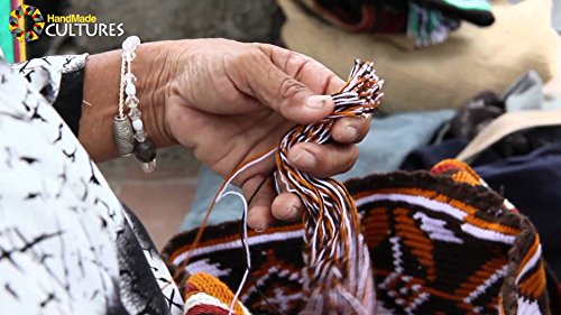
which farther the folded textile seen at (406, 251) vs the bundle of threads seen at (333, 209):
the folded textile
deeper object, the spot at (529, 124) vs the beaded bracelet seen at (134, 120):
the spot at (529, 124)
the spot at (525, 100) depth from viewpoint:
1.005 meters
